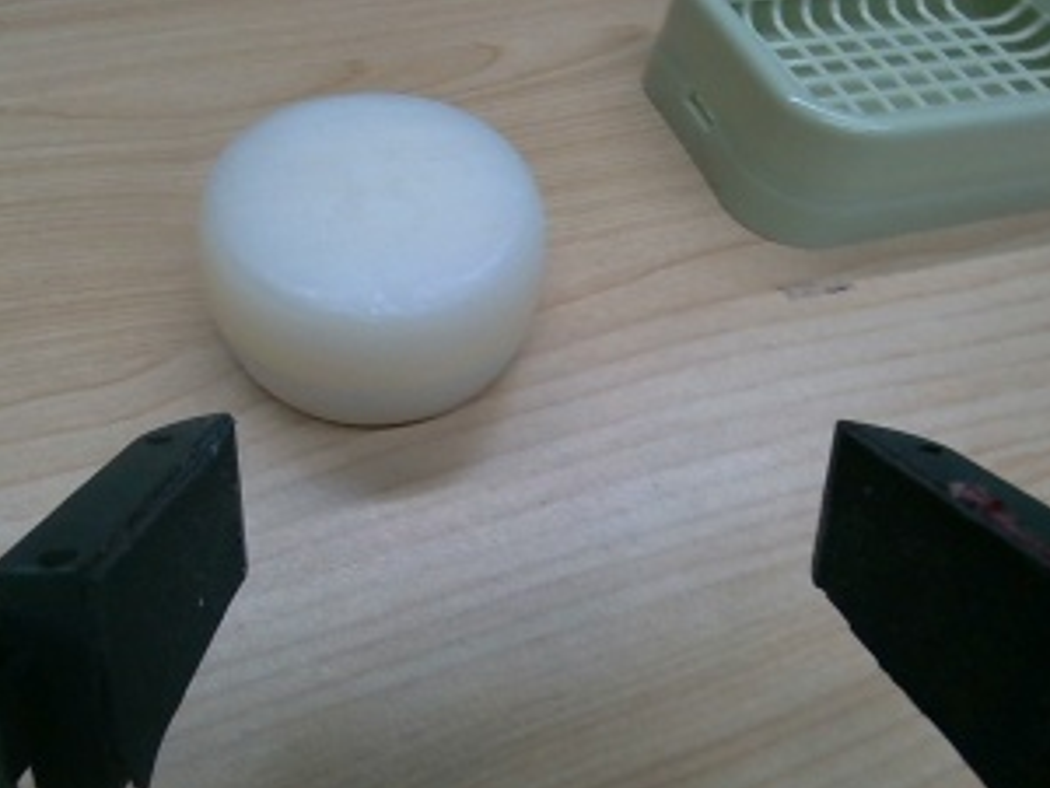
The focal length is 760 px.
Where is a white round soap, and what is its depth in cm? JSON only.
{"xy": [376, 232], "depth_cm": 13.3}
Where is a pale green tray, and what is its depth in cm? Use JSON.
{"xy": [873, 113], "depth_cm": 16.9}
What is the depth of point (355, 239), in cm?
13.2
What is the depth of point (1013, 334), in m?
0.179
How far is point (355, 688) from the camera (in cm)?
12.6
